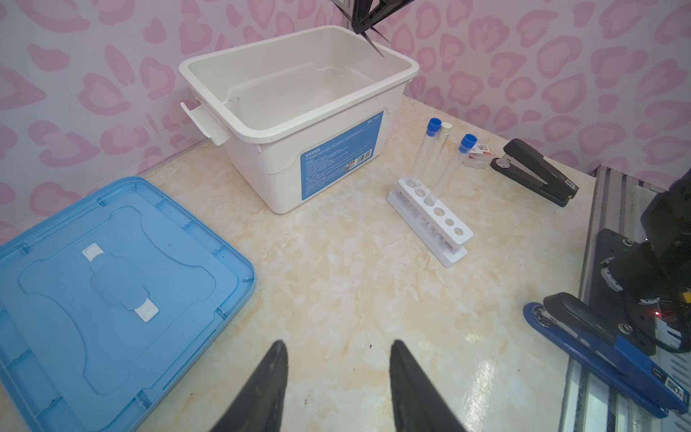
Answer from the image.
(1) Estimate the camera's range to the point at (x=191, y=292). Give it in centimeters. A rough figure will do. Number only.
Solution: 33
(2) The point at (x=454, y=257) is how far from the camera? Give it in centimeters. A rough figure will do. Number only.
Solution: 38
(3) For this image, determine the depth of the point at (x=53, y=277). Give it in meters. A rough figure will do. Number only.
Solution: 0.33
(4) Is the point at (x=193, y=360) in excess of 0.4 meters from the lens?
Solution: no
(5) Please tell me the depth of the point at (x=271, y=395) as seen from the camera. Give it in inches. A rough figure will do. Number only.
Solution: 3
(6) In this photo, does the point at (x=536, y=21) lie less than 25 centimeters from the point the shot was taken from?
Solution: no
